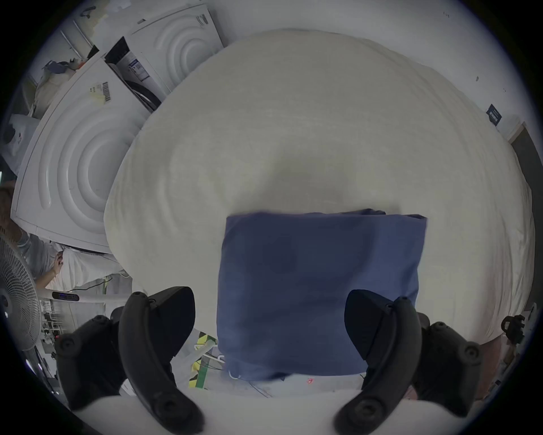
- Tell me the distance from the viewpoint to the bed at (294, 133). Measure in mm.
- Approx. 225 mm
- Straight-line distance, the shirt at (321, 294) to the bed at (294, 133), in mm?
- Approx. 228 mm
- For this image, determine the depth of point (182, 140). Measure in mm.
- Approx. 269 mm
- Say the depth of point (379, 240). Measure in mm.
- Approx. 165 mm
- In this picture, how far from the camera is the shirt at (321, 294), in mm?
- Approx. 166 mm
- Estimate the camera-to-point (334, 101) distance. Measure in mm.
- Approx. 231 mm
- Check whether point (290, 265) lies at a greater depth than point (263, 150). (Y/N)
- N
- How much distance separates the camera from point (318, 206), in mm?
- Approx. 194 mm
